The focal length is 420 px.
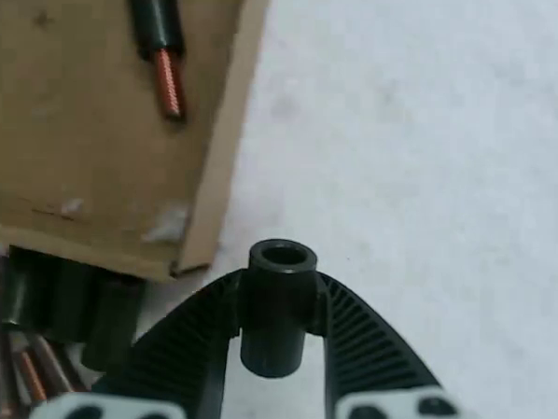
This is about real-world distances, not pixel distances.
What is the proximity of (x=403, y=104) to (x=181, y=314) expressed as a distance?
0.338 feet

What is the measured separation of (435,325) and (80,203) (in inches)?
5.67

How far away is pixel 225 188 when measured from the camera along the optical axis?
0.15m

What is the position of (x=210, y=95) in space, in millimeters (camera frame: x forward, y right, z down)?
(164, -26, -44)

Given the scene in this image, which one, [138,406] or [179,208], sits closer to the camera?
[138,406]

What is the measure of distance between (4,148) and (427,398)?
18.3 cm

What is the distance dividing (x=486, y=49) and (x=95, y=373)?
0.19m

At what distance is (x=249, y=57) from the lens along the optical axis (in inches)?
5.83

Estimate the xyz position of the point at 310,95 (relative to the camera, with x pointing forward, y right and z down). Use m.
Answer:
(0.155, 0.012, -0.042)

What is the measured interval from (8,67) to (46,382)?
0.418 feet

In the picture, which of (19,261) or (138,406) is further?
(19,261)

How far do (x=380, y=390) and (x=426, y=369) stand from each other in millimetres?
13

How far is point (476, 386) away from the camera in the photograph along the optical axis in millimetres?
145

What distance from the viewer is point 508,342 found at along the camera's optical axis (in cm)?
14.3

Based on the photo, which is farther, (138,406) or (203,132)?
(203,132)

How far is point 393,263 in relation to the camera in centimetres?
15.0

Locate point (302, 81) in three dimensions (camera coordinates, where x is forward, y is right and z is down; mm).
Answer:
(155, 9, -47)

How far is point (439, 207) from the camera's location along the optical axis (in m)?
0.15

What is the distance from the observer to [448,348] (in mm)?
147

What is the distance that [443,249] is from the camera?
0.15 metres

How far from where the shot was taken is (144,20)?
0.514 ft
